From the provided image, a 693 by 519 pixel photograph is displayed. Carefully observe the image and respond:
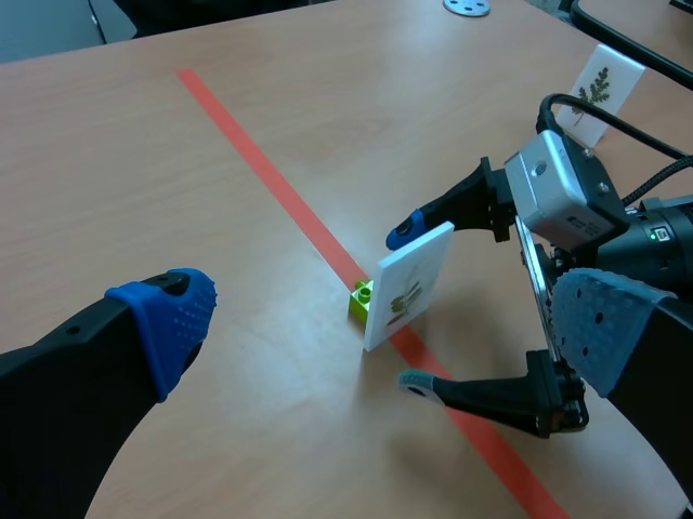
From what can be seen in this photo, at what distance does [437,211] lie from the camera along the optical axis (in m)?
0.278

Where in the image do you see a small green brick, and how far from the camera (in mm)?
[360,300], 304 mm

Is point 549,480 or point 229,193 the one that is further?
point 229,193

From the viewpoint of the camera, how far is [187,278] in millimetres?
101

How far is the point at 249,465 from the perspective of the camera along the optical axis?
0.817ft

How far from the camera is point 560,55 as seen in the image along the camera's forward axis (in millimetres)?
556

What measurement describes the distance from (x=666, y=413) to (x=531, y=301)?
10.50 inches

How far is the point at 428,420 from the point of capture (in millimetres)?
273

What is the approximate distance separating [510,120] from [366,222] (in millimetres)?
225

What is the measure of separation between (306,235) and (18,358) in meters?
0.291

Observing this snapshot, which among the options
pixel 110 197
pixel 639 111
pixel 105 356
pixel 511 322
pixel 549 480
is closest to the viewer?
pixel 105 356

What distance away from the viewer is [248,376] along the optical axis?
0.915ft

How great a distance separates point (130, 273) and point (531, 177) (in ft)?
0.915

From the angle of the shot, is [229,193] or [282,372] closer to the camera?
[282,372]

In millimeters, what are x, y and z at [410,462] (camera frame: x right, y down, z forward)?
(37, 119, 258)

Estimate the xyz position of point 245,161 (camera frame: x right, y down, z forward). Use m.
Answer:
(-0.097, -0.098, 0.391)

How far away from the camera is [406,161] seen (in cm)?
40.9

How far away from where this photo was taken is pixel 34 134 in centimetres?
38.9
